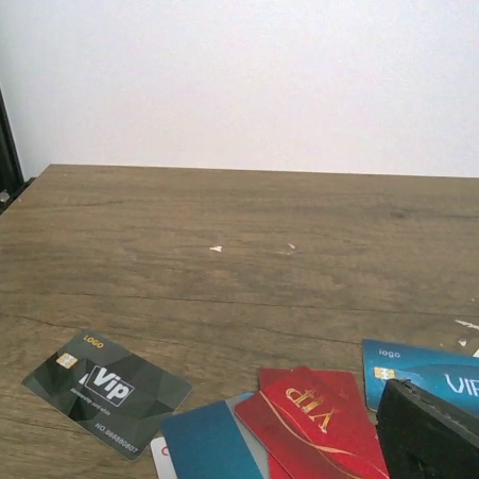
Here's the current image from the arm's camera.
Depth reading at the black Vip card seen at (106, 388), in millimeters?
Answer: 237
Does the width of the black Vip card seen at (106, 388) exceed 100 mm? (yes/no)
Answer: No
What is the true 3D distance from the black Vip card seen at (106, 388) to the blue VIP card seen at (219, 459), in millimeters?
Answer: 75
